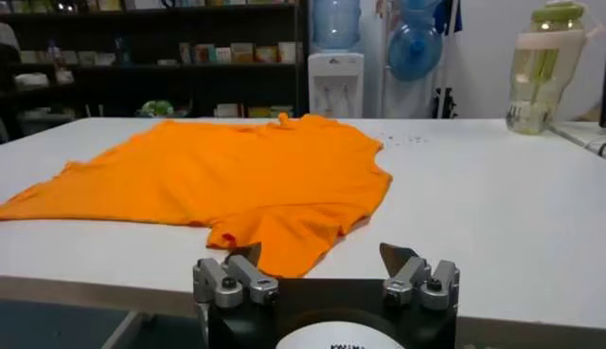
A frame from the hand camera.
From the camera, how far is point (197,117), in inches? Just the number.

88.9

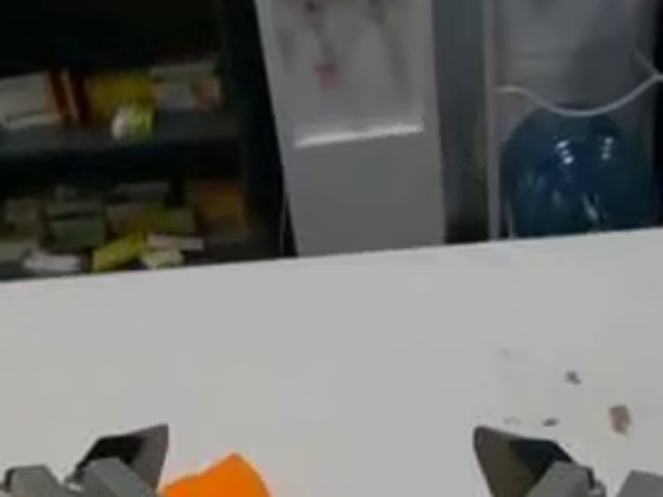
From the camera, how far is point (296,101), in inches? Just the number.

57.7

